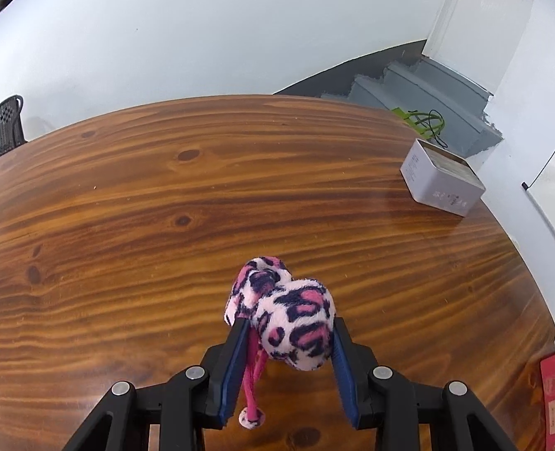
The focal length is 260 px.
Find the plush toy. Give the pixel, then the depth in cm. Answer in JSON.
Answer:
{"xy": [294, 319], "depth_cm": 10.2}

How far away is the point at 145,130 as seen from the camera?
33.6 cm

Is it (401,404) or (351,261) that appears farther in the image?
(351,261)

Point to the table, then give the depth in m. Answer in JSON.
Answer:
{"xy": [120, 232], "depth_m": 0.210}

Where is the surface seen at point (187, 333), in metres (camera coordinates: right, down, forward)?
(-0.065, 0.075, 0.161)

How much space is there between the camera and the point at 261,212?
0.249 metres

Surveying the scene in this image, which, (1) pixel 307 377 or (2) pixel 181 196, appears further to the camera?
(2) pixel 181 196

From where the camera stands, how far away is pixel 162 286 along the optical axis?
18.2cm

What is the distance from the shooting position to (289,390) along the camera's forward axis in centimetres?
14.4

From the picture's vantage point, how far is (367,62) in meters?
1.449

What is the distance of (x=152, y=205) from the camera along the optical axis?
0.778 ft

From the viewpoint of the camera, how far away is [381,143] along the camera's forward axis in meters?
0.406

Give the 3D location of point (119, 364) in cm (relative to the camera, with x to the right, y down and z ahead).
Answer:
(-11.4, 9.3, 13.6)

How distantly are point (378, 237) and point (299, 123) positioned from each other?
9.60 inches

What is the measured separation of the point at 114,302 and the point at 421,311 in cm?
26.4

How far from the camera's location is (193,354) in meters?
0.152

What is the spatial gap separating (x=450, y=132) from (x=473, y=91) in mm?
423

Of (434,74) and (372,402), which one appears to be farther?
(434,74)

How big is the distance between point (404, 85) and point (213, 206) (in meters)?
1.687
